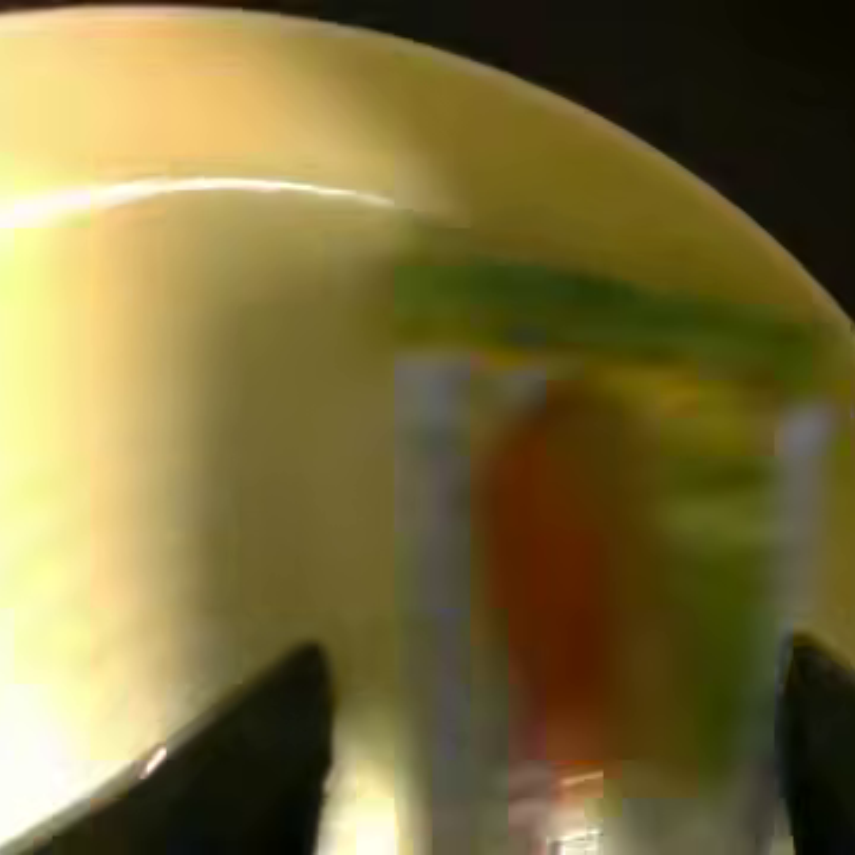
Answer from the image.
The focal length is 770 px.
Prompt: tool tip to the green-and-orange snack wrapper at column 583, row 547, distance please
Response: The gap between the jaw tips and the green-and-orange snack wrapper at column 583, row 547 is about 2.0 cm.

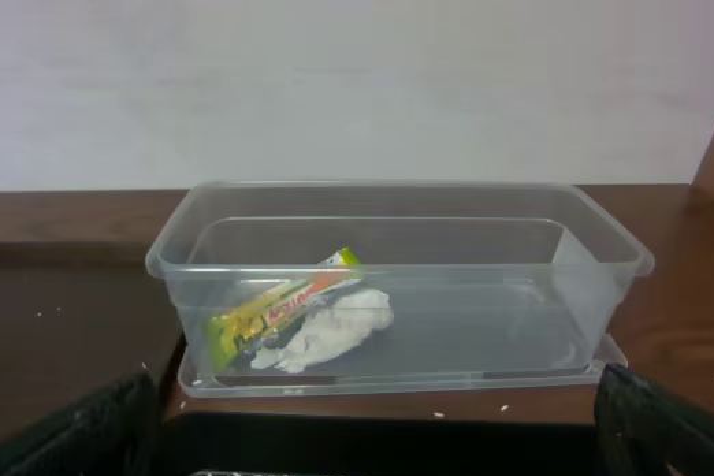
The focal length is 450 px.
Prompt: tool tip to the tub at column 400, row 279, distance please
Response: The gap between the jaw tips and the tub at column 400, row 279 is about 17.7 cm.

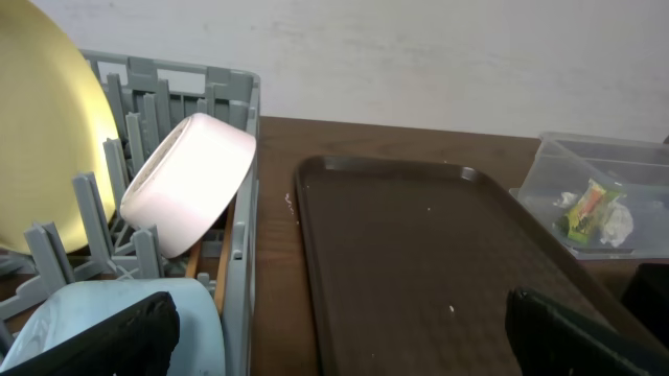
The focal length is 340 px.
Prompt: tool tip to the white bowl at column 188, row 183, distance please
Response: The gap between the jaw tips and the white bowl at column 188, row 183 is about 17.3 cm.

